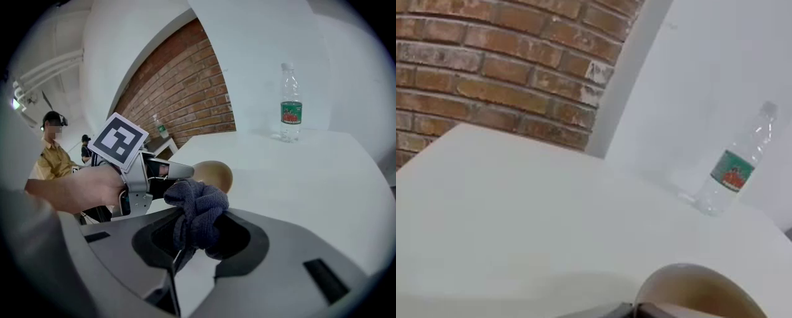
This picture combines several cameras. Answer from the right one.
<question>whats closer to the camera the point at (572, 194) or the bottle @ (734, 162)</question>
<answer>Going with the point at (572, 194).</answer>
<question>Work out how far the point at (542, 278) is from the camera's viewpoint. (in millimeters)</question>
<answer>Around 128 millimeters.</answer>
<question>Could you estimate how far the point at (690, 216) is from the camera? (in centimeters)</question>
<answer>Estimated at 29.4 centimeters.</answer>
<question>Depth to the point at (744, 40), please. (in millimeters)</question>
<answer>Roughly 301 millimeters.</answer>
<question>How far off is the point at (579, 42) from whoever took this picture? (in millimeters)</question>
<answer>Depth: 454 millimeters.</answer>
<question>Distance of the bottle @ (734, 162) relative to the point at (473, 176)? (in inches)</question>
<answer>Estimated: 14.5 inches.</answer>
